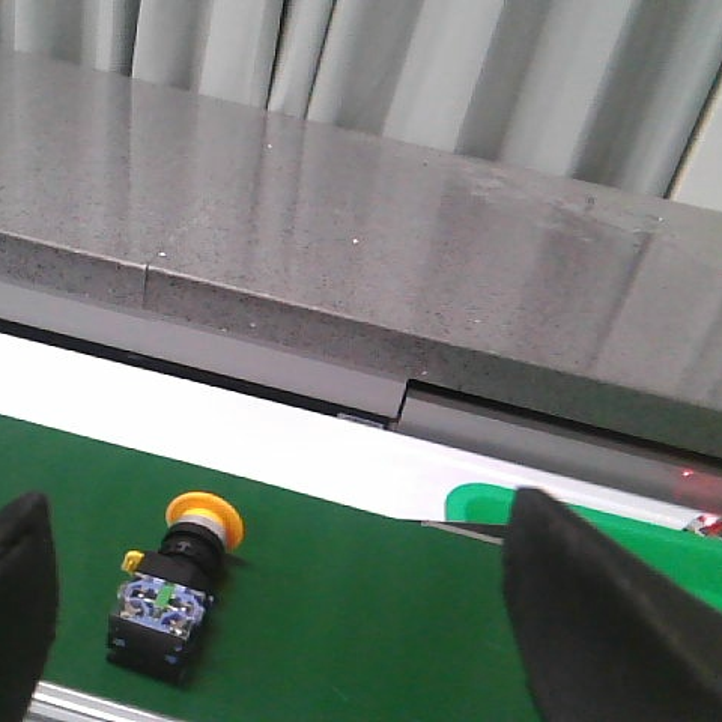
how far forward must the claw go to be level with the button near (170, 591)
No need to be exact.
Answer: 6 in.
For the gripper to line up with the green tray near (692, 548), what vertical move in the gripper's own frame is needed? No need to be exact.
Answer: Down: 9 in.
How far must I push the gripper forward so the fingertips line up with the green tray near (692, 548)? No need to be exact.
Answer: 12 in.
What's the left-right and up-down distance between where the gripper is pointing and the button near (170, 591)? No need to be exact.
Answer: Left: 2 in; down: 5 in.
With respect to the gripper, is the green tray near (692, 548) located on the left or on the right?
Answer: Right.
